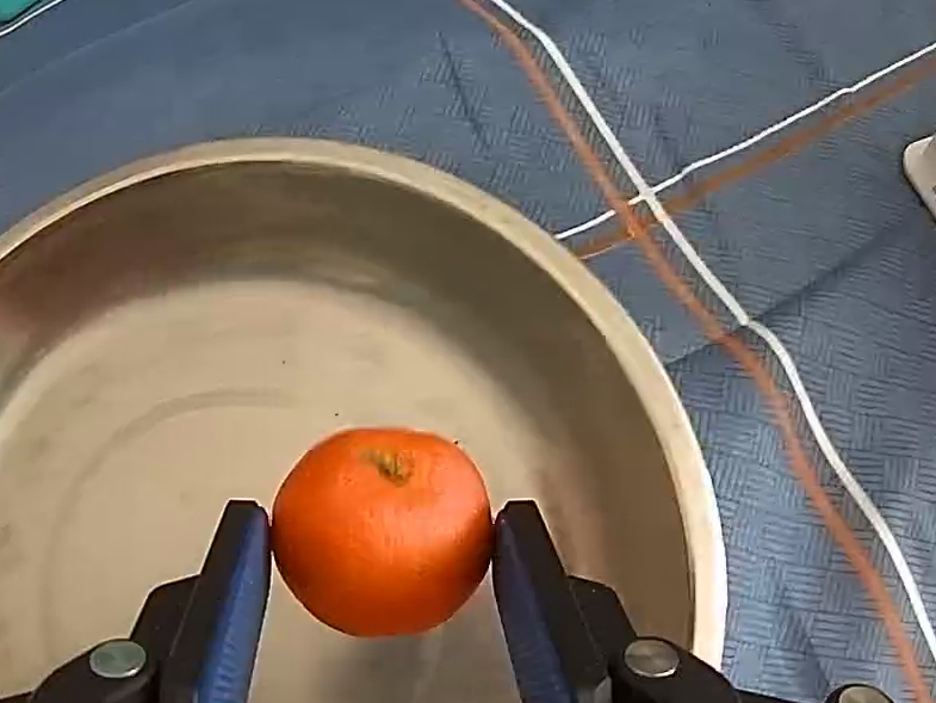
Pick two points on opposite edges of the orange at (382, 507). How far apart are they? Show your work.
Physical span ~ 3.4 cm
Opposite edges: (382, 429), (382, 635)
Apparent span = 635 - 429 = 206 px
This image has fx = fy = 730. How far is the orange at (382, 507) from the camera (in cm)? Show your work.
Distance from the camera = focal length * physical span / apparent span = 730 * 3.4 / 206 = 12.0 cm
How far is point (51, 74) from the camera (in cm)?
26.4
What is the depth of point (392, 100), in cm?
22.2
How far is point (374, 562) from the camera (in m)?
0.109
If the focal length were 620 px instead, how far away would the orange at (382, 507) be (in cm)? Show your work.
Distance from the camera = focal length * physical span / apparent span = 620 * 3.4 / 206 = 10.2 cm
